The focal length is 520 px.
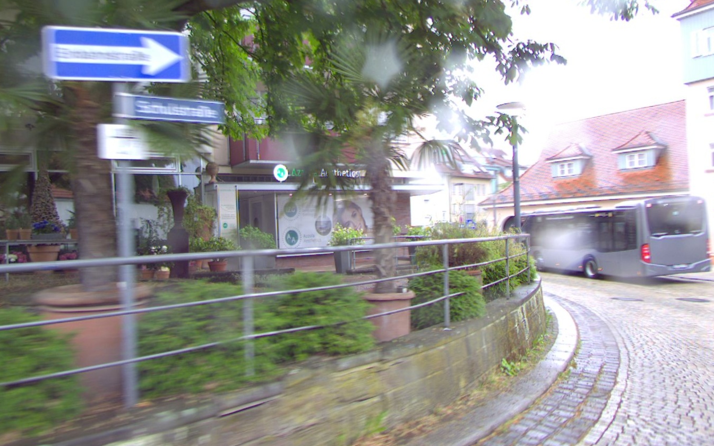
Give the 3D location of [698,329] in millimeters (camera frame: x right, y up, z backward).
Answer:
(5888, -1789, -9662)

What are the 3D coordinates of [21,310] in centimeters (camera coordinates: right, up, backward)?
(-404, -101, -594)

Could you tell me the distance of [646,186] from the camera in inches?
1337

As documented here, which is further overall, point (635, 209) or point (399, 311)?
point (635, 209)

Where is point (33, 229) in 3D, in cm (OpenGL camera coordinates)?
(-653, -12, -998)

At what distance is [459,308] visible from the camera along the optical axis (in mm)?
5590

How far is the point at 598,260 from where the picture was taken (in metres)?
22.2

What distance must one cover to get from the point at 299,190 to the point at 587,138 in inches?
1592

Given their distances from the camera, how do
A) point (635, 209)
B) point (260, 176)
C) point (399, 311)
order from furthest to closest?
point (635, 209) → point (260, 176) → point (399, 311)

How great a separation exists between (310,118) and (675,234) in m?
19.0

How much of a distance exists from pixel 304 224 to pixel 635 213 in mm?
12051

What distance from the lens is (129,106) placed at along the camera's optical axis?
4.61 m

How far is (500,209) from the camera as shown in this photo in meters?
42.2

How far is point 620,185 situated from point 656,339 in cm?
2962

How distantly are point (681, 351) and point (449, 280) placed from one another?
438 cm

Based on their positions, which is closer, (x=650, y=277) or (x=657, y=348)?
(x=657, y=348)

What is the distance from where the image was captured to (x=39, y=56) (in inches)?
106

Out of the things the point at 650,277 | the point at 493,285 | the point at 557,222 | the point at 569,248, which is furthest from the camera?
the point at 557,222

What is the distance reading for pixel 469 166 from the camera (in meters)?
76.8

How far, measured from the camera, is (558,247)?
82.9ft

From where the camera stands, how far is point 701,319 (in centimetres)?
1109

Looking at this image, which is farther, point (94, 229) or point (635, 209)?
point (635, 209)

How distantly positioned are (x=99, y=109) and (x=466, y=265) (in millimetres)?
4574
